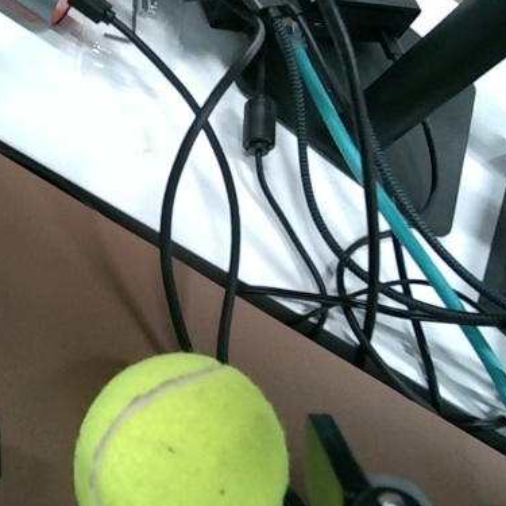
gripper tip distance to the tennis ball: 1.2 inches.
